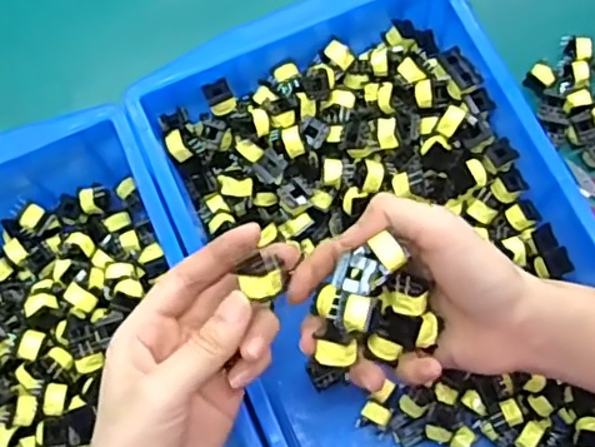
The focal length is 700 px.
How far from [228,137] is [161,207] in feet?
0.254

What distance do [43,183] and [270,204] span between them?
0.160m

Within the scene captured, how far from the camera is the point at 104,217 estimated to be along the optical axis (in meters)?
0.510

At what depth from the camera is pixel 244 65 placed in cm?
49.4

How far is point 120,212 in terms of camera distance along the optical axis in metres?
0.513

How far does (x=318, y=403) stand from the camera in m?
0.473

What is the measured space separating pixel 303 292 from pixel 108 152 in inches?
8.56

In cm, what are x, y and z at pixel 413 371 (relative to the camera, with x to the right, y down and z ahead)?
(5.7, 7.2, 33.5)

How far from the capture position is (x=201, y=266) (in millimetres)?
336

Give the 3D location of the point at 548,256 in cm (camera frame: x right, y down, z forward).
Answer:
(16.2, 2.2, 44.3)

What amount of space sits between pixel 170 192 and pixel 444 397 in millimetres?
221

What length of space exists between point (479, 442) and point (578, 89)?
269mm

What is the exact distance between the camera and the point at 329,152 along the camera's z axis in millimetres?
477

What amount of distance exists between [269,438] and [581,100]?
1.099 feet

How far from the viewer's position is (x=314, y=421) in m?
0.470

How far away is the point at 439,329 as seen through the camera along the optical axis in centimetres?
35.7

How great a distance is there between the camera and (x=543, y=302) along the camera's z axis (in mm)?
329

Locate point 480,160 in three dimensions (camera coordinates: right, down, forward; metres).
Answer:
(0.121, -0.040, 0.458)
